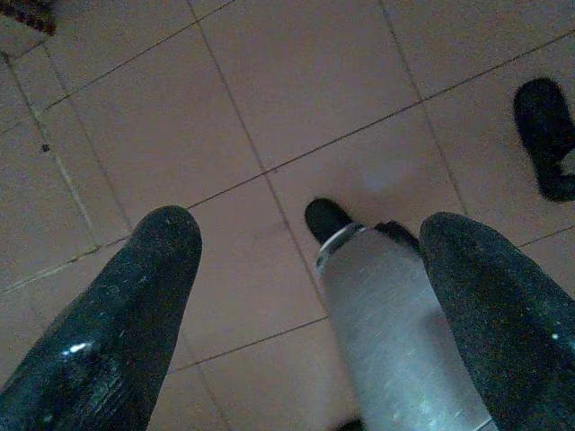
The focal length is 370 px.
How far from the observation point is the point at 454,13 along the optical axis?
22.38 inches

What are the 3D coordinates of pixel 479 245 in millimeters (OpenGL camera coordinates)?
(41, -7, -78)

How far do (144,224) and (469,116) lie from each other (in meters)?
0.618

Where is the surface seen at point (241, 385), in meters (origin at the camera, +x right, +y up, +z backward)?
(-0.101, -0.345, -0.723)

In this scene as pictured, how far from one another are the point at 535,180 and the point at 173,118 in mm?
629

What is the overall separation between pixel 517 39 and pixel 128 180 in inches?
27.98

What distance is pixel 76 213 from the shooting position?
71.8 centimetres

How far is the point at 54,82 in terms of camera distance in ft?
2.244

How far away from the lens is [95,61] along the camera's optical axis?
0.664 m

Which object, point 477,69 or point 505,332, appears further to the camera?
point 477,69

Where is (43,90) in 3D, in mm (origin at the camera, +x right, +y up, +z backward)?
(-480, 241, -690)

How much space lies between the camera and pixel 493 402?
2.86 inches

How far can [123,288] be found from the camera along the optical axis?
0.063 m

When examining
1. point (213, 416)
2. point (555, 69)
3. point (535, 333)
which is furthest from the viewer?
point (213, 416)

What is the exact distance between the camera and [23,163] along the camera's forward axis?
2.368 feet

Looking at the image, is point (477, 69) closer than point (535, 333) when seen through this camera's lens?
No

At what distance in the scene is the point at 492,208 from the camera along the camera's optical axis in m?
0.598

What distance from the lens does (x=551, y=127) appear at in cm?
56.1

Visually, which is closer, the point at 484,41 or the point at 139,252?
the point at 139,252

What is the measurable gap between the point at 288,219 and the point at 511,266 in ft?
1.934

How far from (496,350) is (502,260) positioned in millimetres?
18

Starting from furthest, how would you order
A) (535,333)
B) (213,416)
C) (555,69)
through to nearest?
1. (213,416)
2. (555,69)
3. (535,333)

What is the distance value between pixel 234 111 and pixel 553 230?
576 mm
